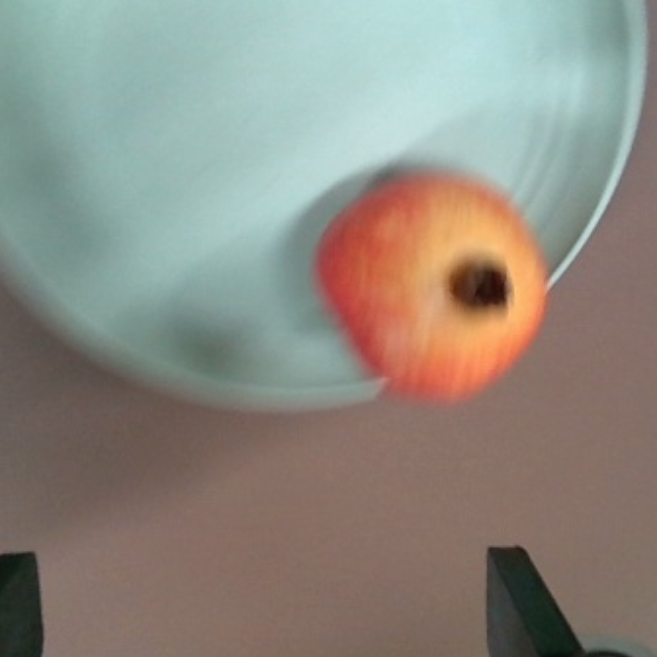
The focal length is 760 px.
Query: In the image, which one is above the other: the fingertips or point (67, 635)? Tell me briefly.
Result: In the image, the fingertips are above point (67, 635).
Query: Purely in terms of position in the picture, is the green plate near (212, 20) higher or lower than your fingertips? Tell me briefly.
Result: In the picture, the green plate near (212, 20) appears higher than the fingertips.
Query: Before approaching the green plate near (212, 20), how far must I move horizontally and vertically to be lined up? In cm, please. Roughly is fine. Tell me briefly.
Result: Approximately 2 cm to the left and 14 cm up.
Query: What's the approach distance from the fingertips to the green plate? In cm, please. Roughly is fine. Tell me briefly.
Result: Something like 10 cm.
